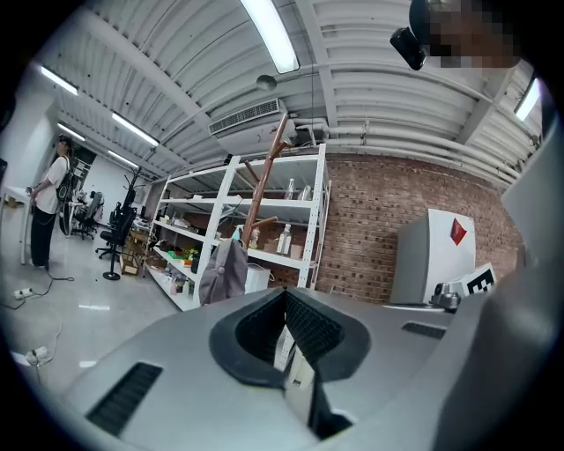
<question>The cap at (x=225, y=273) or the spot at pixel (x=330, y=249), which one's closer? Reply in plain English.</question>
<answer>Of the spot at pixel (x=330, y=249) and the cap at (x=225, y=273), the camera is closer to the cap at (x=225, y=273).</answer>
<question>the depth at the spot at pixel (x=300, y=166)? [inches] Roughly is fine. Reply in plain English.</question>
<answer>Measured from the camera, the spot at pixel (x=300, y=166) is 45 inches away.</answer>
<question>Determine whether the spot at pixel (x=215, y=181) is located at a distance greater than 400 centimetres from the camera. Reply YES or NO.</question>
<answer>NO</answer>
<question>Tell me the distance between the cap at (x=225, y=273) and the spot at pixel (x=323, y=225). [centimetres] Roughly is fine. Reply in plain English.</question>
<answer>The distance from the cap at (x=225, y=273) to the spot at pixel (x=323, y=225) is 121 centimetres.</answer>
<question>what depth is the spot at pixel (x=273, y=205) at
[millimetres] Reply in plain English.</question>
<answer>The spot at pixel (x=273, y=205) sits 1024 millimetres from the camera.</answer>
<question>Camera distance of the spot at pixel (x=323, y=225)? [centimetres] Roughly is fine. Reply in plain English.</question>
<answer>In camera coordinates, the spot at pixel (x=323, y=225) has a depth of 137 centimetres.</answer>
